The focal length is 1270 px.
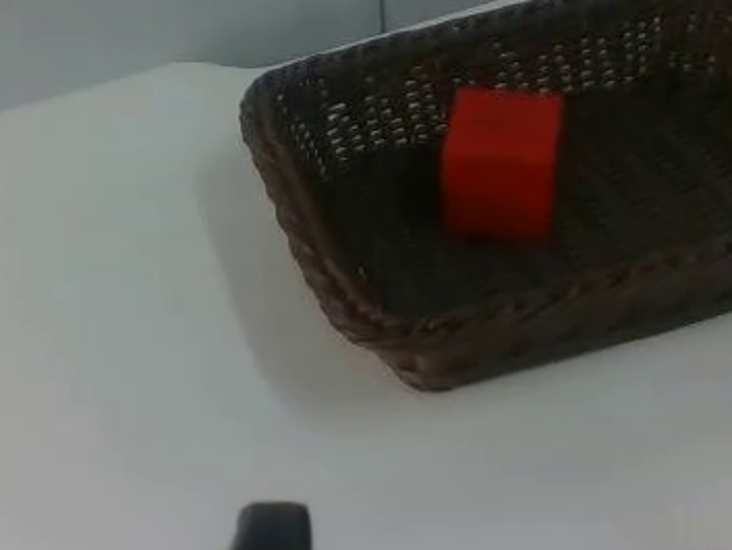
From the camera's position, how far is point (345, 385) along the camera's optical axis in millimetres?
573

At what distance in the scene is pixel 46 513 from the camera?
530 mm

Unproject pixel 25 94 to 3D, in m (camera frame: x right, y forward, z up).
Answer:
(-0.193, 0.710, 0.103)

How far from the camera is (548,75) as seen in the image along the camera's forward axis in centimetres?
65.4

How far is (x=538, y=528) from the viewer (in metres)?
0.52

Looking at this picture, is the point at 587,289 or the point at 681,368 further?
the point at 681,368

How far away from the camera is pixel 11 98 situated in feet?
2.32

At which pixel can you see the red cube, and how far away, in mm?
[504, 158], 568 mm

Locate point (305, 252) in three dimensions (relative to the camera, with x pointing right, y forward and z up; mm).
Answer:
(-25, 530, 10)

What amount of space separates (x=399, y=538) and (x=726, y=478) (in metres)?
0.14

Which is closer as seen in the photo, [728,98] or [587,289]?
[587,289]

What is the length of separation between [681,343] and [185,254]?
23.8 centimetres

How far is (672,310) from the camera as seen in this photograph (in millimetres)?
563

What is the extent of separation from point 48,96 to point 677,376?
37.9 cm

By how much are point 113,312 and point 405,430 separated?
156 millimetres

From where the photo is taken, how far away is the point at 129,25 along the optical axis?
70.7cm

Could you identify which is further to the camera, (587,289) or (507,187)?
(507,187)

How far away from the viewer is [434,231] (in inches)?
24.11
